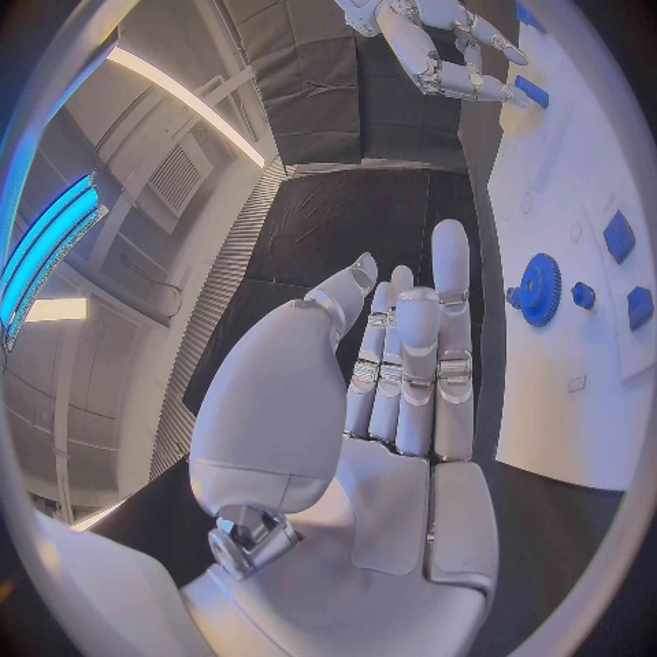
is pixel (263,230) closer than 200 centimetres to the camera yep
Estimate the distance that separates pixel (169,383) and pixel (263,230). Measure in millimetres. Somewhere around 1297 millimetres.
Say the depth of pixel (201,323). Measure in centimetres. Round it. Maybe 122 centimetres.
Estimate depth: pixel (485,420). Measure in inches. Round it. That's 8 inches.
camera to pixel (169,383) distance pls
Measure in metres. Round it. Depth: 1.20 metres.
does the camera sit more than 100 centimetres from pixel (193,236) yep
